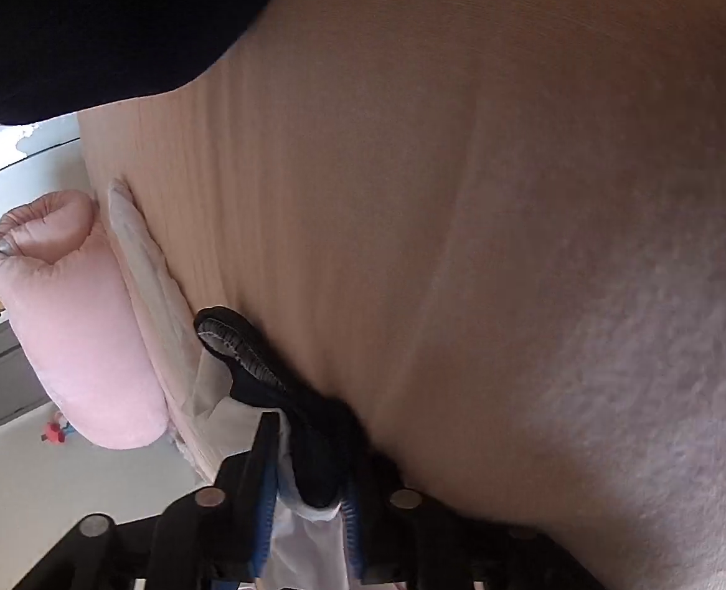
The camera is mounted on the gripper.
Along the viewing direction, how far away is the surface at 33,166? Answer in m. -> about 1.268 meters
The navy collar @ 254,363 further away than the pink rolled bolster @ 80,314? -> no
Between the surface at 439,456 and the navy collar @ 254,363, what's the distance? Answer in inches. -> about 3.2 inches
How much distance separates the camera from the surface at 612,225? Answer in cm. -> about 3.8 centimeters
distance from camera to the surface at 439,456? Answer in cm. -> about 8.2 centimeters
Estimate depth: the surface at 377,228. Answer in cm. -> about 7.3 centimeters
